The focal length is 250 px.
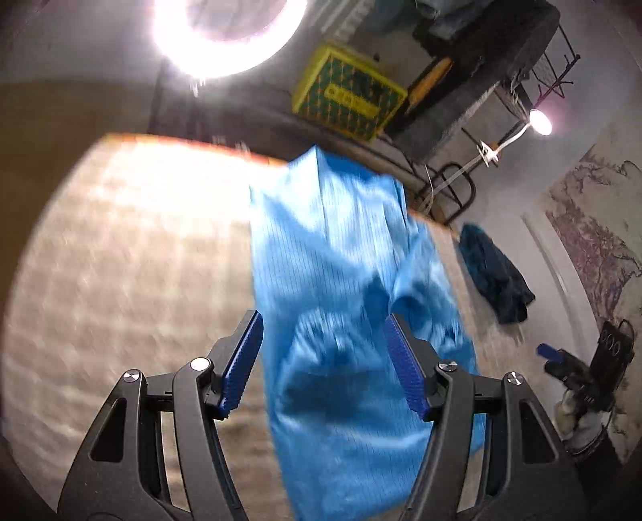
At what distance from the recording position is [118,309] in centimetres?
16.6

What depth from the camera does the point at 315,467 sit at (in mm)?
163

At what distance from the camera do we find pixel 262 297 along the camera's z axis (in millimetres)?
246

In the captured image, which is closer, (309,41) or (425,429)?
(425,429)

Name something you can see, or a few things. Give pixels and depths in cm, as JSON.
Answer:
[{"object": "beige woven table", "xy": [133, 256], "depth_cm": 19.9}, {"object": "bright blue garment", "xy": [341, 304], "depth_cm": 26.3}]

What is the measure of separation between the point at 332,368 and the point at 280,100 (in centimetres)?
91.8

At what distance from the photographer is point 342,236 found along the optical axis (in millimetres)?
356

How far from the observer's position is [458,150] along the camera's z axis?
133.2 cm

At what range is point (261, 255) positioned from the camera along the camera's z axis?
27.2 centimetres

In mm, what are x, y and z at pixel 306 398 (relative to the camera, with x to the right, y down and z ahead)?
(-14, 134, 202)

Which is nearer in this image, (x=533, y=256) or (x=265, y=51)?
(x=265, y=51)

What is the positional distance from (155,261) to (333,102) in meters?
0.777

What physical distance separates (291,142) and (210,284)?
3.296 feet

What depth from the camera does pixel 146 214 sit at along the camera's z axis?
231mm

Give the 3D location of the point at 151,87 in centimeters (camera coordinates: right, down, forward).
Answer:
(-73.5, -72.0, 69.3)

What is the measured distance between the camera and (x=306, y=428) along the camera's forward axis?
186 millimetres

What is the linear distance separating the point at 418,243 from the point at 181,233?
1.188 ft

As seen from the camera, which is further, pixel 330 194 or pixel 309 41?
pixel 309 41
